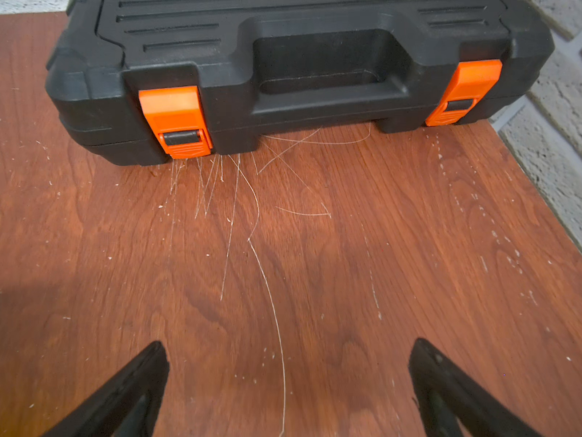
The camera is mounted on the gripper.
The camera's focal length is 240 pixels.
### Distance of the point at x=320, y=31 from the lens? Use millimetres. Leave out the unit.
176

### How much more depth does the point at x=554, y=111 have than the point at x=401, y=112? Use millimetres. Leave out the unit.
43

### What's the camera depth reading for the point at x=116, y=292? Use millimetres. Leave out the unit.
165

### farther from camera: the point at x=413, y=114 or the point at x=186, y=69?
point at x=413, y=114

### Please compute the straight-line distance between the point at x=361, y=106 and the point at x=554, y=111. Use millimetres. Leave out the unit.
214

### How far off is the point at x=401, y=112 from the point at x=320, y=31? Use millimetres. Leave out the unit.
87

